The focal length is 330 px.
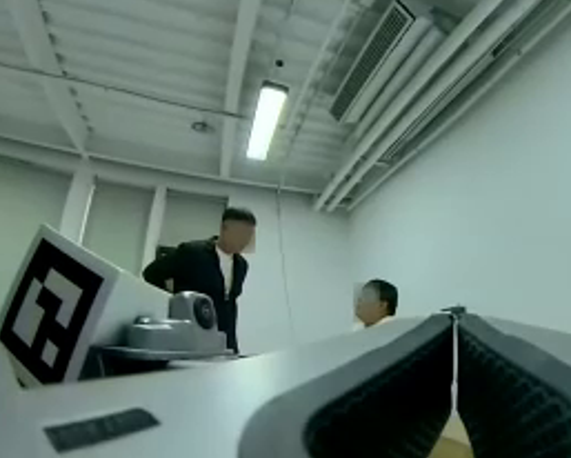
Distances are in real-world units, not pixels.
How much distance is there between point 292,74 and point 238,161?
168.6 centimetres

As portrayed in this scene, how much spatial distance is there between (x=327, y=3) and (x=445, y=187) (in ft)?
5.25

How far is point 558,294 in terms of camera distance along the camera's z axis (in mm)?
1292

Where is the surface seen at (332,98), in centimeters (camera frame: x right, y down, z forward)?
(34.9, -112.0, 283.2)

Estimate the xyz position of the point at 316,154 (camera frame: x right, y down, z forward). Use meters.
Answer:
(0.325, -0.837, 3.877)

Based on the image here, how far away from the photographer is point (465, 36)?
1462 millimetres

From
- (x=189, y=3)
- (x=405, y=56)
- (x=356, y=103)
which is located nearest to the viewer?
(x=405, y=56)

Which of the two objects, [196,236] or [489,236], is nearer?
[489,236]

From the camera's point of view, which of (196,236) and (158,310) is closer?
(158,310)

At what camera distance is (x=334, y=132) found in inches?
133.23

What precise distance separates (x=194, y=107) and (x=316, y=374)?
3.48 m

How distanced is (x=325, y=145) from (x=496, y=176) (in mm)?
2170

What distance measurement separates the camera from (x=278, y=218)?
446.9 cm

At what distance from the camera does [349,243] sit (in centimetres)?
442.5

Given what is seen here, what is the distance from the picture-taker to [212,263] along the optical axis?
1.90 m

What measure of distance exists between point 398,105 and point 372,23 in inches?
24.67

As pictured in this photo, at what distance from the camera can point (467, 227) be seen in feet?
6.77

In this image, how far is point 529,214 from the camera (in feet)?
4.88

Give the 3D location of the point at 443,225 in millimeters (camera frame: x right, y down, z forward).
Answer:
(1161, 10, 2376)

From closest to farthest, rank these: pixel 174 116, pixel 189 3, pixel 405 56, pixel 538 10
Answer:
pixel 538 10 < pixel 405 56 < pixel 189 3 < pixel 174 116

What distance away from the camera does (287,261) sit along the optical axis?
4.34 meters

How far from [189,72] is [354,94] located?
1.44 meters
